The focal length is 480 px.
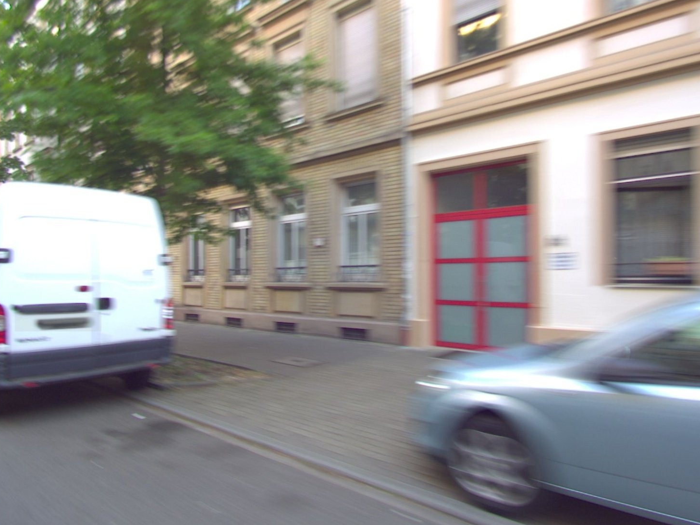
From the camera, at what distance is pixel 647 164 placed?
289 inches

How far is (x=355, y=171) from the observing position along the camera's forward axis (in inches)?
397

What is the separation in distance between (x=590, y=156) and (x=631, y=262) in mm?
1751

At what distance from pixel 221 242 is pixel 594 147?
754 centimetres

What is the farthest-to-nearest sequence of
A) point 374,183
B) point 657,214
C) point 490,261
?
point 374,183 > point 490,261 > point 657,214

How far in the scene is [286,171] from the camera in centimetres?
719

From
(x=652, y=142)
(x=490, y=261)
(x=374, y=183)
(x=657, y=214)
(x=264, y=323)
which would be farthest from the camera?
(x=264, y=323)

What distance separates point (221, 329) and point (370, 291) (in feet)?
17.1

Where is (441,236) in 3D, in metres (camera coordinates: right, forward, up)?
(1.70, 8.99, 0.48)

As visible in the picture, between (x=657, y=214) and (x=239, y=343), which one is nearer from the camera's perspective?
(x=657, y=214)

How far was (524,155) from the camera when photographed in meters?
7.79

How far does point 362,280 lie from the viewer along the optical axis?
10210mm

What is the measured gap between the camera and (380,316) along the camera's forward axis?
956 cm

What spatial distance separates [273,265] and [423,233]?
4.35 m

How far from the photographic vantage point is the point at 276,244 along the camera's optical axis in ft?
38.9

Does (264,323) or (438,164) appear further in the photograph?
(264,323)

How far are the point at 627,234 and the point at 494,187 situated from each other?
432 cm

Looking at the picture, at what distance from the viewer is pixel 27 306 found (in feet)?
15.4

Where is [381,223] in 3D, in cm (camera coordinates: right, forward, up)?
(61, 960, 75)

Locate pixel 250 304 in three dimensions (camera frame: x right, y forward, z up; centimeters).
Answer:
(-257, 1225, -104)

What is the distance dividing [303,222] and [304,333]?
2.54 metres

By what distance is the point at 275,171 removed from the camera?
282 inches

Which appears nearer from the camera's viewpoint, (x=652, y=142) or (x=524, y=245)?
(x=652, y=142)
